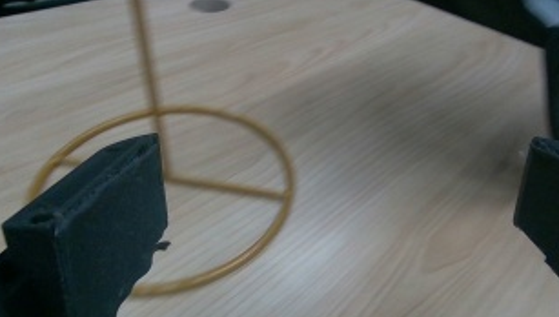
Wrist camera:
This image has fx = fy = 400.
The distance from the camera to pixel 182,77 is 35.9 cm.
Measured from the camera, pixel 279,212 is 24.1 cm away.
The distance from the camera to pixel 304,132 comes out to 30.7 cm.
The camera sees pixel 377,184 at a depth of 26.6 cm.
